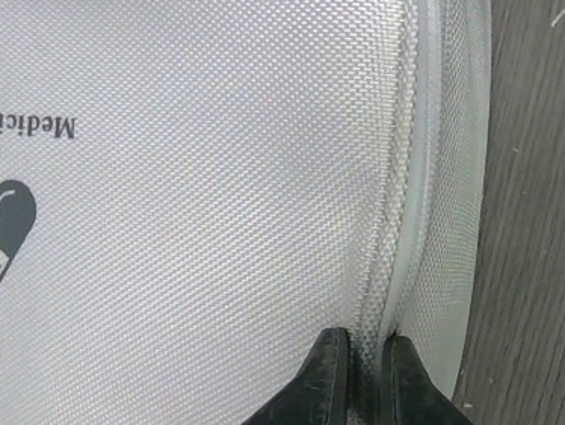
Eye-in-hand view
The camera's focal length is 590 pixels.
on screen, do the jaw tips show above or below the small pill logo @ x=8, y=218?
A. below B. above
A

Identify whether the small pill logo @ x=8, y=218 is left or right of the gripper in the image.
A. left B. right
A

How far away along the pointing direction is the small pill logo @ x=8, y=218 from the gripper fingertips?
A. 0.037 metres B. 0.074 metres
A

